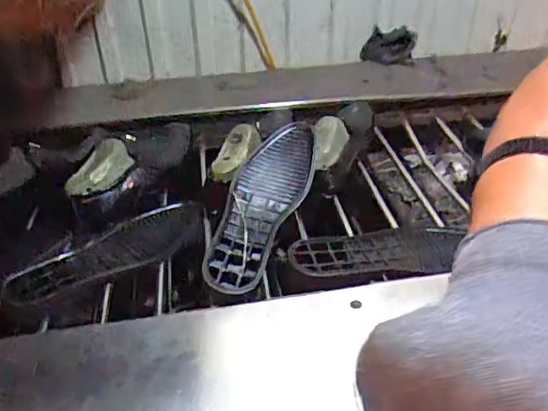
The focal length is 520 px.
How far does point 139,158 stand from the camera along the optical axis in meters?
0.796

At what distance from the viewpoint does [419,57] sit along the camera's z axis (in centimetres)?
115.0

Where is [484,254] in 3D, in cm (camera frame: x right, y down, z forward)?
(10.3, 2.4, 25.7)

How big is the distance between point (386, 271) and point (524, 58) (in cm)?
73.9

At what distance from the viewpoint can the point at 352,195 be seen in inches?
32.81

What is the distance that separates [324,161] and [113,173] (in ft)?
1.013

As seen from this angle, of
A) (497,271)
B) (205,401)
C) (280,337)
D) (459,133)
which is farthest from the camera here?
(459,133)

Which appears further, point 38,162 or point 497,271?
point 38,162

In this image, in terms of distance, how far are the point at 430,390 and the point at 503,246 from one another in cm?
10.4

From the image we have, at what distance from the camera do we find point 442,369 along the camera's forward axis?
0.577ft

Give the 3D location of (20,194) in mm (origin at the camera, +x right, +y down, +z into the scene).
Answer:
(-369, -15, 761)

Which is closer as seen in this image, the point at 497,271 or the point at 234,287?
the point at 497,271

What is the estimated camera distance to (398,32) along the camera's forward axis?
1106 mm

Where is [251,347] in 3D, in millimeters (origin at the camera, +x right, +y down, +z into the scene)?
(-23, 144, 533)

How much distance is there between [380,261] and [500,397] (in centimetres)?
51.1

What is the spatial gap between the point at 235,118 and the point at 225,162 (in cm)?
23.0

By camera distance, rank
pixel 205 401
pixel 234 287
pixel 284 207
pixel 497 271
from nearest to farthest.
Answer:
pixel 497 271 → pixel 205 401 → pixel 234 287 → pixel 284 207

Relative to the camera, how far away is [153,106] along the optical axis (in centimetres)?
106.5

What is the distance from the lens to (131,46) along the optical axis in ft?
3.736

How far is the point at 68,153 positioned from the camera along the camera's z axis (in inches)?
33.53

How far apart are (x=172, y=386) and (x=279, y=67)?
32.27 inches

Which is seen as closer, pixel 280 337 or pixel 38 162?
pixel 280 337

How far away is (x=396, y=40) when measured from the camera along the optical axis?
3.643 feet
